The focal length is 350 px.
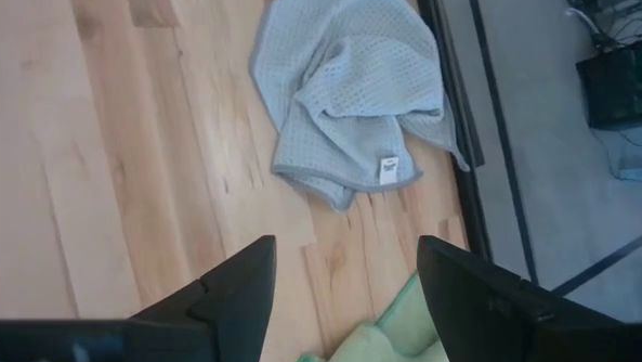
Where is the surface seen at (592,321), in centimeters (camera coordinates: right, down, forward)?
(4.5, 2.3, 5.9)

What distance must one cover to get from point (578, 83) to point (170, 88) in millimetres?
2681

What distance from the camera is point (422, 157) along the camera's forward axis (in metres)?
0.459

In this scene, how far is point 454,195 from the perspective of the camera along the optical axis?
1.573 feet

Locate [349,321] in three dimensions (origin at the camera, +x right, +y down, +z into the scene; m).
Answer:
(0.031, 0.155, 0.385)

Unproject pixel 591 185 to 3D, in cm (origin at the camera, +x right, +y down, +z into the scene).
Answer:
(169.3, 3.1, 221.5)

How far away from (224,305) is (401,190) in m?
0.392

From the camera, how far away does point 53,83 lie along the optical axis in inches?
10.95

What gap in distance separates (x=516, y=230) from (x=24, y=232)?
2.022m

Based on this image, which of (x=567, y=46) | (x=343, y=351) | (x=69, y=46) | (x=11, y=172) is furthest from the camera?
(x=567, y=46)

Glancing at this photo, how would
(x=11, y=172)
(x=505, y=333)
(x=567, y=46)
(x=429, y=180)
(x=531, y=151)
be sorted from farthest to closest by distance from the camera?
(x=567, y=46) → (x=531, y=151) → (x=429, y=180) → (x=11, y=172) → (x=505, y=333)

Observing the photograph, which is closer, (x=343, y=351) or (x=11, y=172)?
(x=11, y=172)

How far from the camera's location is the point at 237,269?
0.078 meters

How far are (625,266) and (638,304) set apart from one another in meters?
0.277

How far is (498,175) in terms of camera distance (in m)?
1.812

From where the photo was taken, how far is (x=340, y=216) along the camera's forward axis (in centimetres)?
39.3

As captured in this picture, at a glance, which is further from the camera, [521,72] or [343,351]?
[521,72]

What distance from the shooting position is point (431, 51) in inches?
17.57

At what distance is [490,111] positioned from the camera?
1836mm

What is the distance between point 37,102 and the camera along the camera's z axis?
0.892 feet

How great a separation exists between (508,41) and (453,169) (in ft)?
6.126

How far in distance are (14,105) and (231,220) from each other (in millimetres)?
192

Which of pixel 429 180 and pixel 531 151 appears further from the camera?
pixel 531 151
